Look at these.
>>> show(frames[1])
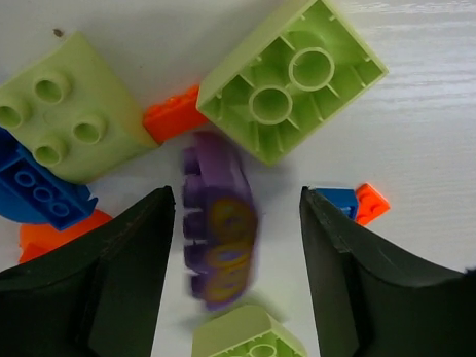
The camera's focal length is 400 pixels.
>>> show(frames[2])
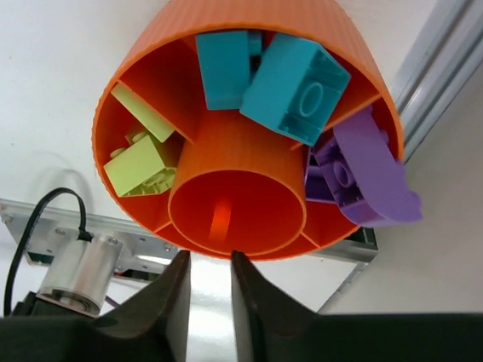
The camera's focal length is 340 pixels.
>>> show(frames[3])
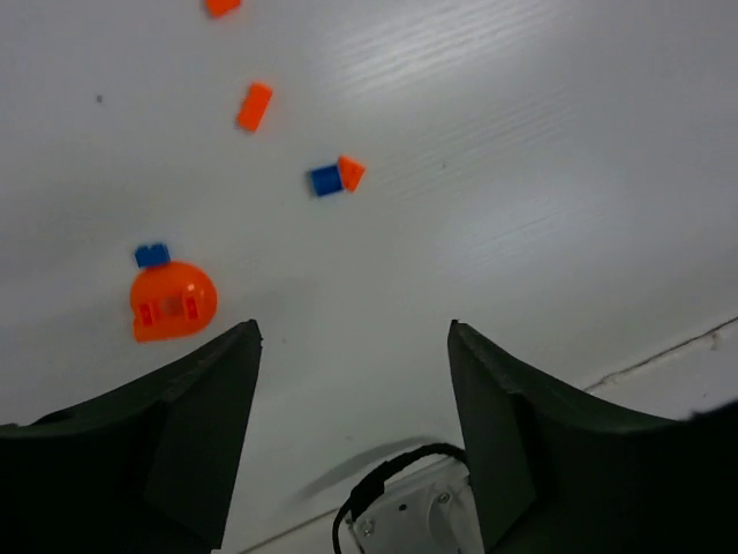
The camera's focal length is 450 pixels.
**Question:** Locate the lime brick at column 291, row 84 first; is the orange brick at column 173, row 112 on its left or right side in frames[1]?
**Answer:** Left.

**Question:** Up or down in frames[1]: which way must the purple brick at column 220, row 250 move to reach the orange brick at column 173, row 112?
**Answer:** Up.

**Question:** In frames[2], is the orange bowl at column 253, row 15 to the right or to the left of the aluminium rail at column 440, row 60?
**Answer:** Left.

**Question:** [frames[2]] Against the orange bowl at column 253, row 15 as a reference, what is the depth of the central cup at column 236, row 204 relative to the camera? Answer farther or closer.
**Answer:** Farther.

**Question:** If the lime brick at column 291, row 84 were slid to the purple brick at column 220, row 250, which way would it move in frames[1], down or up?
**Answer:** Down.

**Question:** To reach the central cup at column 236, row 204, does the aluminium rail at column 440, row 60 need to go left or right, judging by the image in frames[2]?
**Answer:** Left.

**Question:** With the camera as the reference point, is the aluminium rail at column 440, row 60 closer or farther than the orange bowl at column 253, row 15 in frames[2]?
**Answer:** Farther.

